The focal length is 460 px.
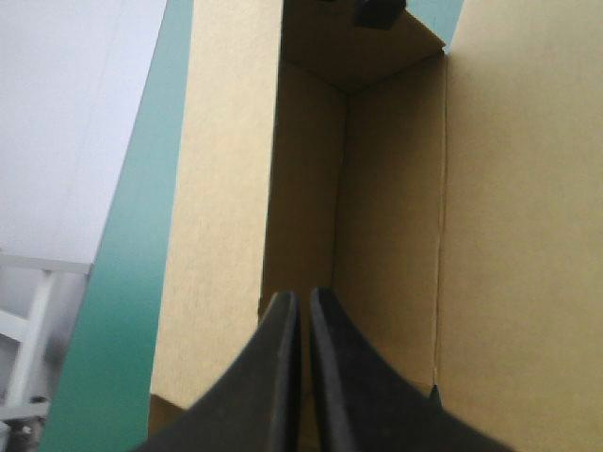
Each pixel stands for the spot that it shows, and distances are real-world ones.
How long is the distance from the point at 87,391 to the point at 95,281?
0.451 feet

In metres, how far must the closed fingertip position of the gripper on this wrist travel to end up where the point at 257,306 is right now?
0.051

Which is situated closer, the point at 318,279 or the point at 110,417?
the point at 318,279

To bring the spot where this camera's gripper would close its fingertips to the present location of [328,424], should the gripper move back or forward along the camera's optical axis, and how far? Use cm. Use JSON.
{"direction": "back", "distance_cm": 4.5}

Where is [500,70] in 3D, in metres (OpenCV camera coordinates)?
(0.116, -0.076, 0.268)

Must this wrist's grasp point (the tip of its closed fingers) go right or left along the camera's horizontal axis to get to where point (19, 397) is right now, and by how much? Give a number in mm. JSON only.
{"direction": "left", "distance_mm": 893}

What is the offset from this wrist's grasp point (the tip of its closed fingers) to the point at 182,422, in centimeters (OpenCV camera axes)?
(-1.8, -0.1, -5.4)

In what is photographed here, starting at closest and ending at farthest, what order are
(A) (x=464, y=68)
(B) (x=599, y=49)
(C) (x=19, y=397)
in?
1. (B) (x=599, y=49)
2. (A) (x=464, y=68)
3. (C) (x=19, y=397)

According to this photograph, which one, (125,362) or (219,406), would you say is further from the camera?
(125,362)

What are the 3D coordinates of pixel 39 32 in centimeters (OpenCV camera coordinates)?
(-94.2, -62.2, 171.5)

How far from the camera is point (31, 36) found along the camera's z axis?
1707 millimetres

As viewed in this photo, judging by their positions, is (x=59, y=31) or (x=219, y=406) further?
(x=59, y=31)

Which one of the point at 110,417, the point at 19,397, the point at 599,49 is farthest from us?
the point at 19,397

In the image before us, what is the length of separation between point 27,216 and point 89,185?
0.235 metres

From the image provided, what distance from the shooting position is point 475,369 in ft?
0.849

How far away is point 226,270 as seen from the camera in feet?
0.631

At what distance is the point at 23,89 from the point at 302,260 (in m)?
1.740

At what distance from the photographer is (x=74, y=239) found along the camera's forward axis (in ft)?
5.953

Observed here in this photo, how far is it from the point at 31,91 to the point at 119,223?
137.3 centimetres

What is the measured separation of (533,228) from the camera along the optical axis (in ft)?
0.780

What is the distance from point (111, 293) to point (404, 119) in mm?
452

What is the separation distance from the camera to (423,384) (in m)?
0.289

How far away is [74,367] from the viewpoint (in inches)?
23.96

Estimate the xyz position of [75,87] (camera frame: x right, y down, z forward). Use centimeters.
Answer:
(-83.3, -43.6, 176.6)

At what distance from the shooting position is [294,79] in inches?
13.81

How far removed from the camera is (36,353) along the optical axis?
1541 mm

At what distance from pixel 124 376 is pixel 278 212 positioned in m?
0.353
